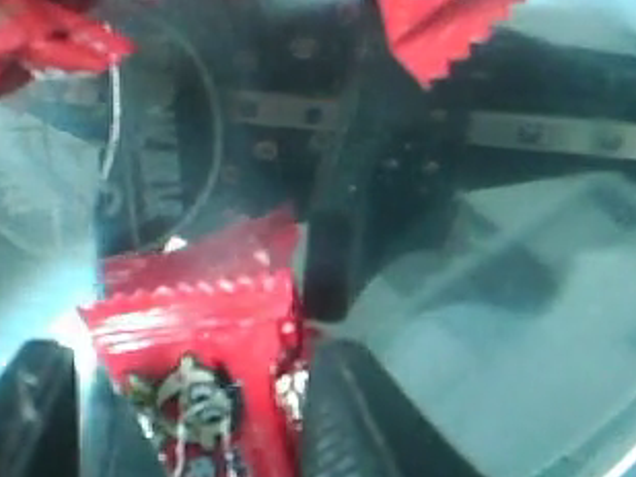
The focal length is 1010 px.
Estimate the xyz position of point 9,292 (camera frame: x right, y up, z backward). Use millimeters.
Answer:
(-44, -8, -144)

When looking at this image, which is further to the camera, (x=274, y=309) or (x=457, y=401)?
(x=457, y=401)

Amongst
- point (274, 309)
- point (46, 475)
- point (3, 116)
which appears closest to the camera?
point (46, 475)

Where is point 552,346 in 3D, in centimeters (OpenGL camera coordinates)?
(3.2, -1.4, -14.6)

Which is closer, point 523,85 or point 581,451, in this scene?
point 523,85

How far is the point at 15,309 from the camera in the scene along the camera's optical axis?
0.474 ft

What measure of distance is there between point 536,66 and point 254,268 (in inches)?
1.73

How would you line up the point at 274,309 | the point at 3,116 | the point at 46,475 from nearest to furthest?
1. the point at 46,475
2. the point at 274,309
3. the point at 3,116

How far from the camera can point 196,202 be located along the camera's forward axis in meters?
0.14

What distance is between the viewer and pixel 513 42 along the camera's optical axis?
12.8 centimetres

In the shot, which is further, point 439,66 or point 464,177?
point 464,177

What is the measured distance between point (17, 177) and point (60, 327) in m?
0.02

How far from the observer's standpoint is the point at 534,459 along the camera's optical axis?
15.3cm

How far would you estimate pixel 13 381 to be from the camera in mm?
101

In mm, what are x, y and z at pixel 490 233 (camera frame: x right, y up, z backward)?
(23, 1, -139)

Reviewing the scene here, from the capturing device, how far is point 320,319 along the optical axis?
0.474 feet

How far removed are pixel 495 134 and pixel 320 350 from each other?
3.8 cm

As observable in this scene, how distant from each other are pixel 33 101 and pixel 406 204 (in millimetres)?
52

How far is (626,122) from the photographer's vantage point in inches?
5.20

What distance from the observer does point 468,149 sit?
0.13m

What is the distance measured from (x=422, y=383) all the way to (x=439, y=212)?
0.03m

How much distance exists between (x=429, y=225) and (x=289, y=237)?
21mm

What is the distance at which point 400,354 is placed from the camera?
0.15 m
